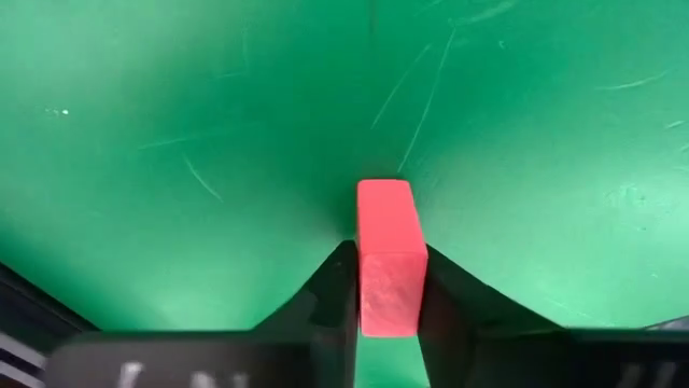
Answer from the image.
[request] How long is the red block at pixel (393,253), measured along its longest visible side? Answer in cm.
[reply] 4.5 cm
[request] Planning a pinch grasp on the red block at pixel (393,253): how wide is it? Answer in cm.
[reply] 1.5 cm
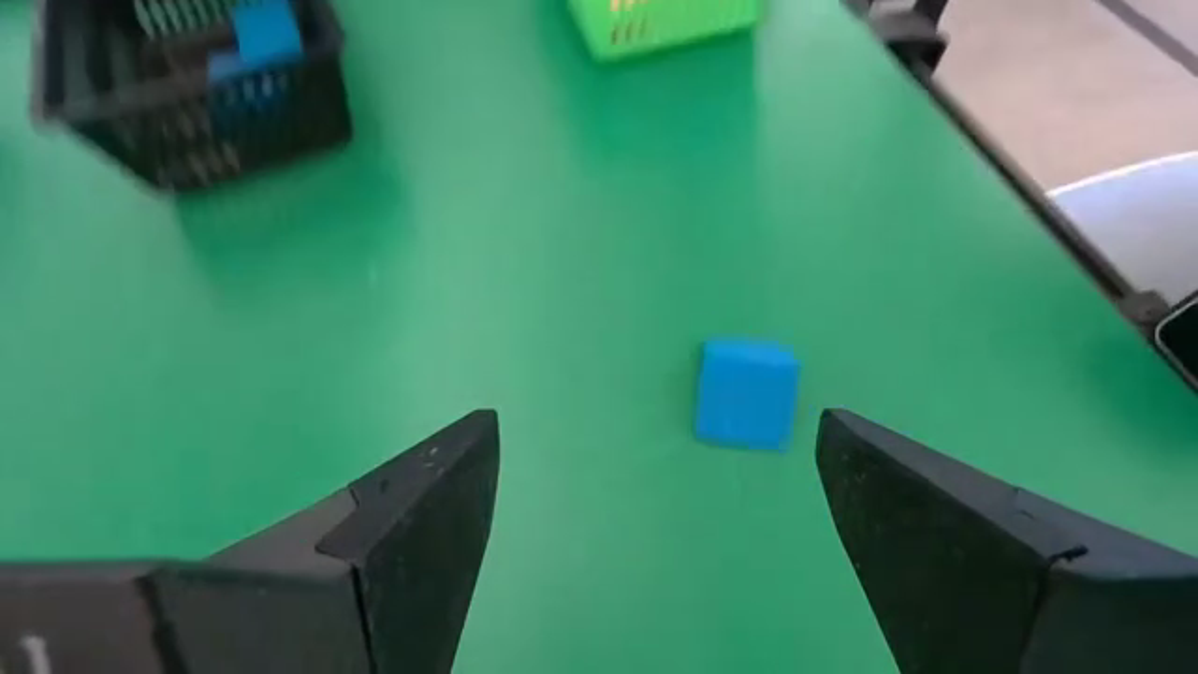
[request] Planning a pinch grasp on the small blue block at pixel (751,367): how wide is it? Answer in cm.
[reply] 3.1 cm
